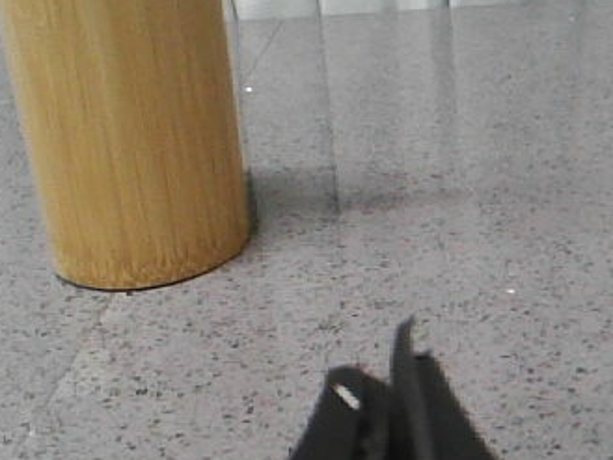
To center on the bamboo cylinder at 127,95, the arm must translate left.
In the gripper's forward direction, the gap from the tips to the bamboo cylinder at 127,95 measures 8 in.
